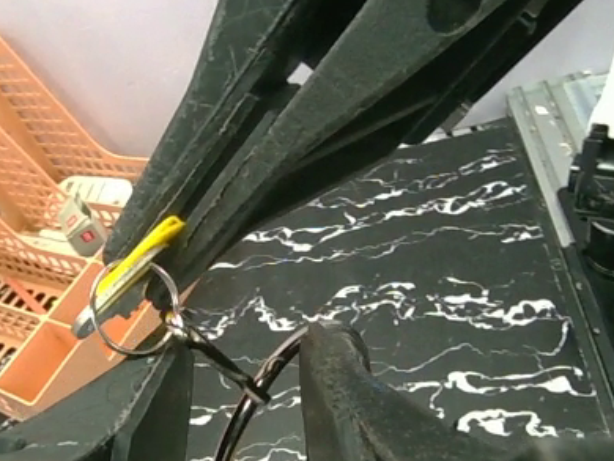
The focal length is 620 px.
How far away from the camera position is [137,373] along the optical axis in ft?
0.34

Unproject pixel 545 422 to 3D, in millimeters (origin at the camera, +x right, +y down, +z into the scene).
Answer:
(183, 149, 485)

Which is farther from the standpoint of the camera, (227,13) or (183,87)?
(183,87)

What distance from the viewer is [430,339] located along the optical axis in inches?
22.30

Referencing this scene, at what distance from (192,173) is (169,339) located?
0.112 ft

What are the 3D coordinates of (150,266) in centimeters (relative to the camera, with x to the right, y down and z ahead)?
(-3.4, 0.8, 13.0)

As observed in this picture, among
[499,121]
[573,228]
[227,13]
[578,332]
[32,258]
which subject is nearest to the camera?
[227,13]

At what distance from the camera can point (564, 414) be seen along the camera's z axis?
48.6cm

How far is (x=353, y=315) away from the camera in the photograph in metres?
0.61

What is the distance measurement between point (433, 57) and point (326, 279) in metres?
0.55

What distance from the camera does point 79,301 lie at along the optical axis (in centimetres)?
61.9

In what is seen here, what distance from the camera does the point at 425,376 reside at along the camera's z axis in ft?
1.77

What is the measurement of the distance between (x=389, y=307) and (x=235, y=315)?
16.1 cm

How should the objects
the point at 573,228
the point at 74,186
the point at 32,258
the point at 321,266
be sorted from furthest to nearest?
the point at 74,186
the point at 32,258
the point at 321,266
the point at 573,228

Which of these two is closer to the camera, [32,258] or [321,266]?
[321,266]

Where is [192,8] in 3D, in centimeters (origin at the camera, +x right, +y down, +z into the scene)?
(-12.8, -24.8, 69.2)

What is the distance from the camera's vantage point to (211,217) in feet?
0.41

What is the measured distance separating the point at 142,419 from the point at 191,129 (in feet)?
0.19

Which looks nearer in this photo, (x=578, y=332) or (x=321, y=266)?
(x=578, y=332)

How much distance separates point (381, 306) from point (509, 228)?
0.498ft

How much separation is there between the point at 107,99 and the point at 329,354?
2.420ft

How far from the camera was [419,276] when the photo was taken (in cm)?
62.1

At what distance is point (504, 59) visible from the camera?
126 mm
